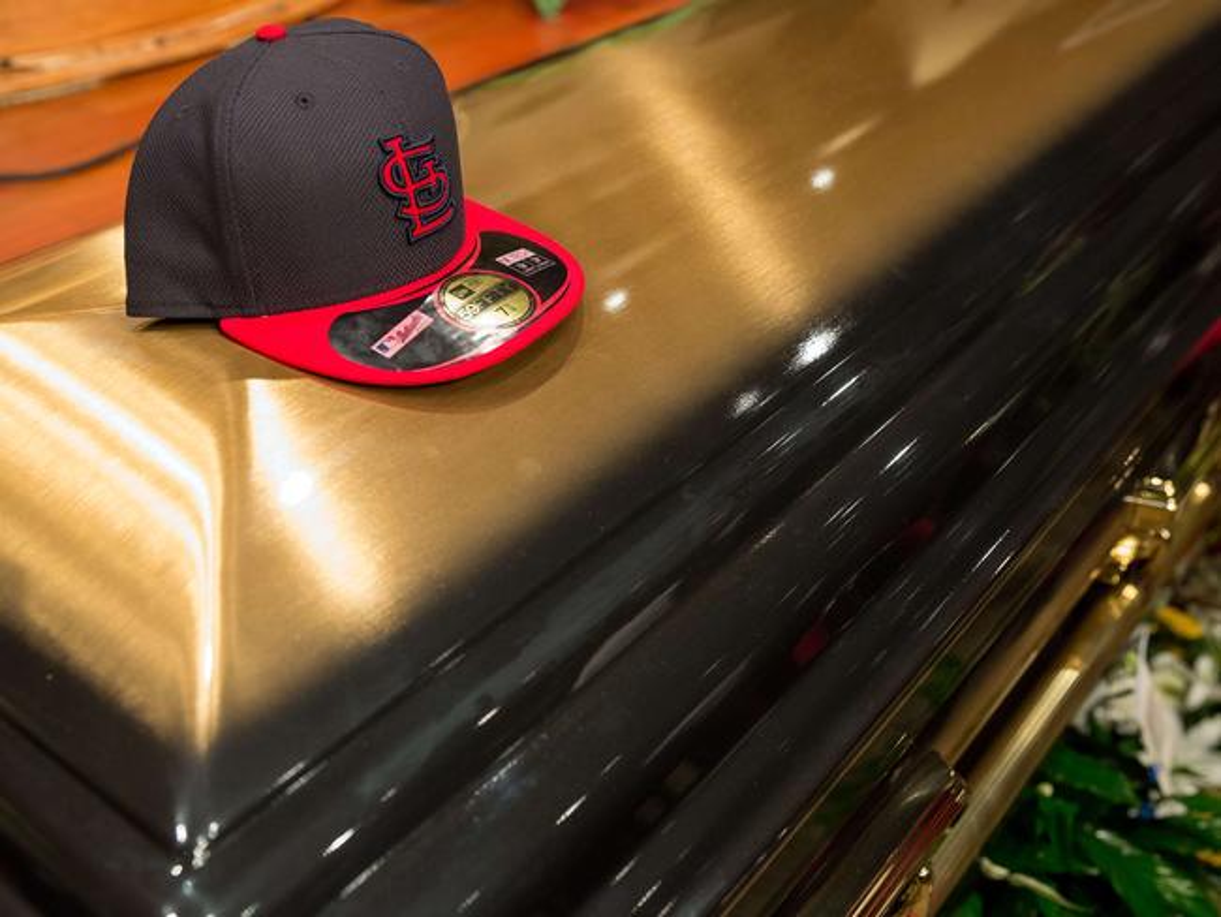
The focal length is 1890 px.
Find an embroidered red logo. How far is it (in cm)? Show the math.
Position in the image: (417, 185)
Edges: (401, 138), (434, 232)
Size in the image = sqrt((434 - 401)^2 + (232 - 138)^2) = 100 px
Actual size: about 5.4 cm
Depth = focal length * actual size / size in the image = 1890 * 5.4 / 100 = 102.1 cm
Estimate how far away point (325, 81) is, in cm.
99.3
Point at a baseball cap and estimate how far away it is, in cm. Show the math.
Position in the image: (335, 215)
Edges: (154, 121), (553, 327)
Size in the image = sqrt((553 - 154)^2 + (327 - 121)^2) = 449 px
Actual size: about 23.7 cm
Depth = focal length * actual size / size in the image = 1890 * 23.7 / 449 = 99.8 cm
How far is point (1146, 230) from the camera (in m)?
1.248
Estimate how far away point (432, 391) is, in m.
0.987
